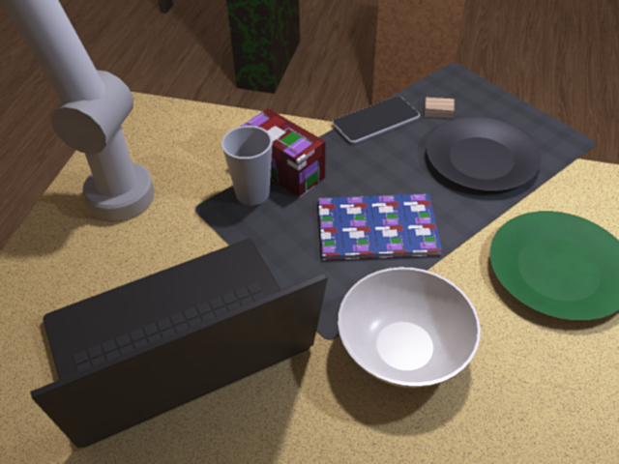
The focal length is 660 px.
Please tell me the depth of the spot at pixel (490, 155) as seen from the camera.
A) 52.1 cm
B) 76.5 cm
C) 112.4 cm

C

What distance is there between the plate seen at (484, 153) and the laptop seen at (180, 355)?
A) 110.5 cm
B) 67.0 cm
C) 182.3 cm
D) 40.6 cm

B

Of the two, the bowl seen at (408, 327) and the laptop seen at (180, 355), which one is farther back?
A) the bowl
B) the laptop

A

How far is the spot at pixel (416, 343) from where the picture was taken?
A) 87.7 cm
B) 40.0 cm

A

Can you tell if the spot at pixel (307, 57) is closer to the camera than the plate seen at (484, 153)?
A) No
B) Yes

A

what's the real distance the bowl seen at (408, 327) to the spot at pixel (490, 155)
A) 38.9 cm
B) 67.5 cm

A

